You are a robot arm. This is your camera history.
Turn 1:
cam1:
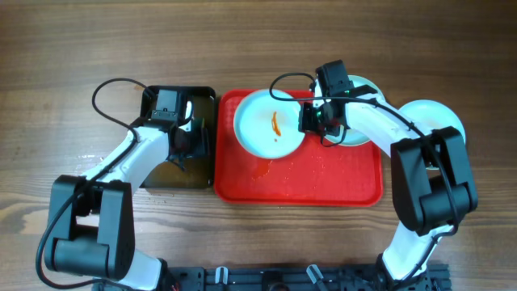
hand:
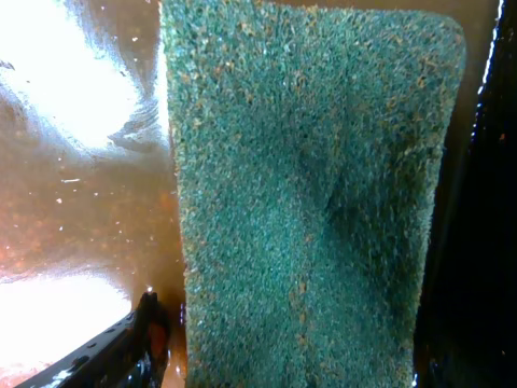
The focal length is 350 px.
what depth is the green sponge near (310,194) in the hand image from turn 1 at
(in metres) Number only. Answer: 0.095
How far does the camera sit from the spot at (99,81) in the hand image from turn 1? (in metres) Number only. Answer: 0.084
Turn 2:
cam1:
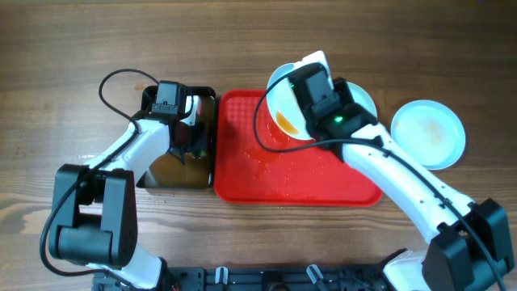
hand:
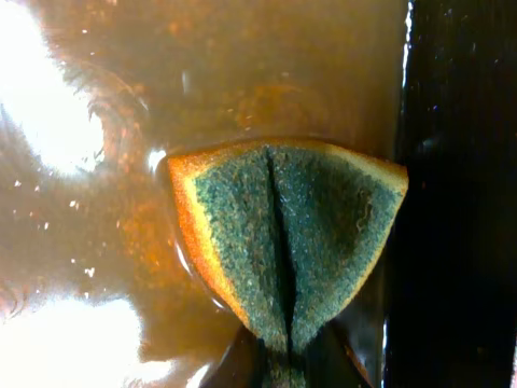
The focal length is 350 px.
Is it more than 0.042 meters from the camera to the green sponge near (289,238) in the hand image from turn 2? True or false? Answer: True.
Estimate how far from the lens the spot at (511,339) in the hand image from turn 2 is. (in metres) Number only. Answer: 0.066
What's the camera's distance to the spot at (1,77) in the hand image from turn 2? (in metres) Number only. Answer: 0.084
